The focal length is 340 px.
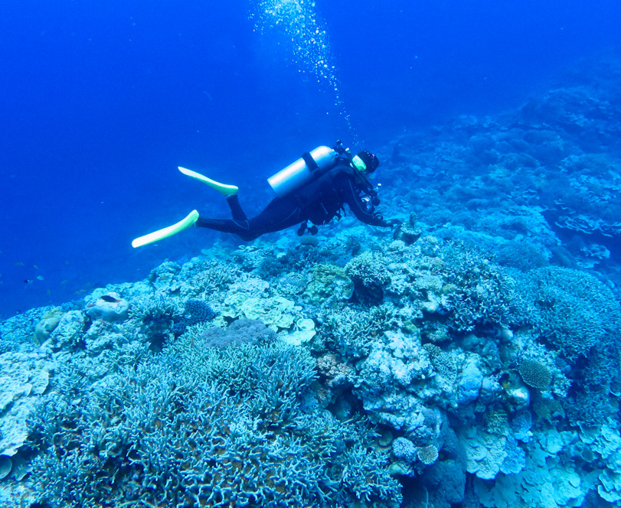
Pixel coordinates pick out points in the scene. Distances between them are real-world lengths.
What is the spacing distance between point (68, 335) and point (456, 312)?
6.70 m

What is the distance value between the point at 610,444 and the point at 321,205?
7201 millimetres

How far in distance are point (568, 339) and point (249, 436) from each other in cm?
646

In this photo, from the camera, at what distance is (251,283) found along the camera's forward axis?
21.3ft

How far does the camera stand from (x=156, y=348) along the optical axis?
18.6ft

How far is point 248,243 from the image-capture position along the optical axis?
14.8 meters

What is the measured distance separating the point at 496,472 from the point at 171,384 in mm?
4688

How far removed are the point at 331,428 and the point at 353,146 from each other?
37295mm

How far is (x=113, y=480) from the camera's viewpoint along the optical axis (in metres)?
3.11

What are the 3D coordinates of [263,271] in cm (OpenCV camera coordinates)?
(-114, 43, 799)

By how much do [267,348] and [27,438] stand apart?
287 centimetres

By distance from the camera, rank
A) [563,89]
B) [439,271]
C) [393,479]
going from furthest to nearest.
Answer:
[563,89] → [439,271] → [393,479]

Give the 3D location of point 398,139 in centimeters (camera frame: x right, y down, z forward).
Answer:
(793, -1038, 3087)

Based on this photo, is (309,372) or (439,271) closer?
(309,372)

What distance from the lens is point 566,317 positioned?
6.83m

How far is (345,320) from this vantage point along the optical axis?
4.95 m

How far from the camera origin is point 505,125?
1060 inches

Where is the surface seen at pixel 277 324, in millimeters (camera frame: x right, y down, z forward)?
(-514, 1074, 5182)

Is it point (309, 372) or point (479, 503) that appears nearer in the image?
point (309, 372)

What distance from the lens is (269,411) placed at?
3578 millimetres

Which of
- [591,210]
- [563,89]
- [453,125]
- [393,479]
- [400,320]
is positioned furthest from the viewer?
[453,125]

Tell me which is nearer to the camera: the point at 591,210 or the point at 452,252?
the point at 452,252

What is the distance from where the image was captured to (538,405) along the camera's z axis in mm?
5808
